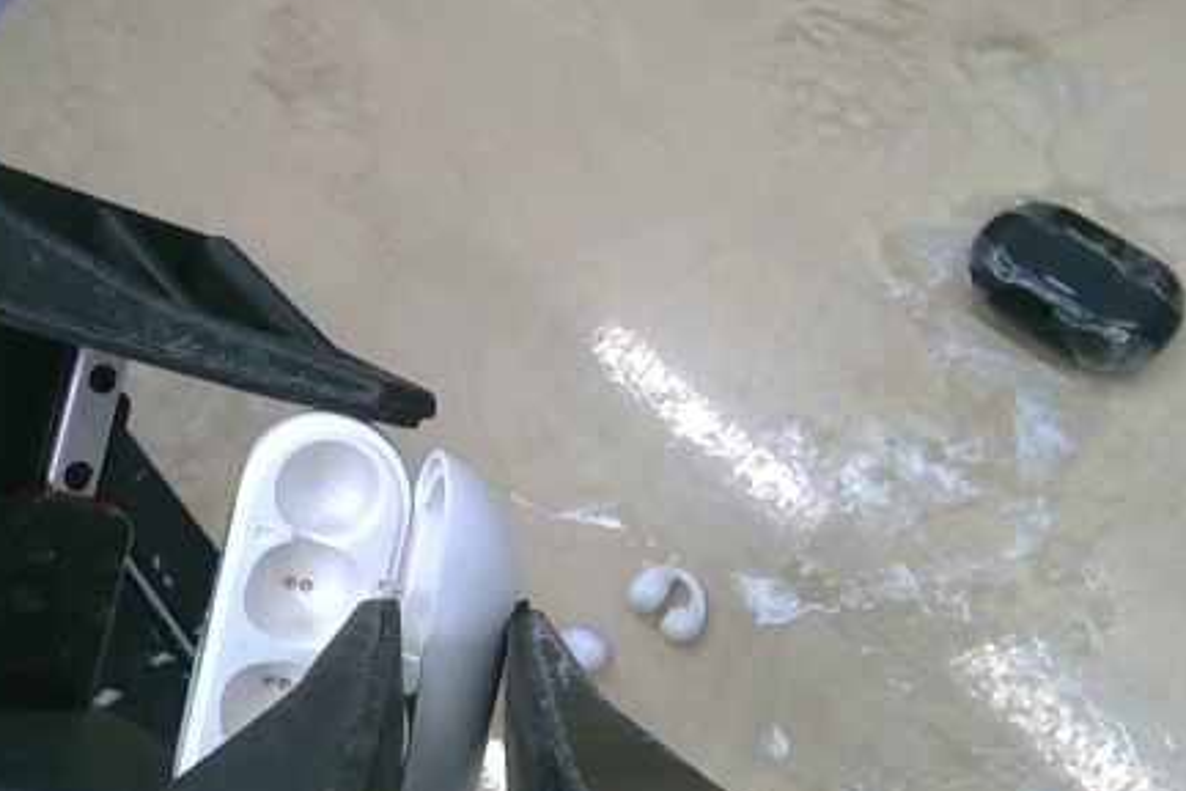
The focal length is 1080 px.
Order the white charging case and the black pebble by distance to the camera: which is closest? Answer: white charging case
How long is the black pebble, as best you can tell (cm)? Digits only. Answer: 6.5
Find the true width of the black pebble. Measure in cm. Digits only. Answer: 3.9
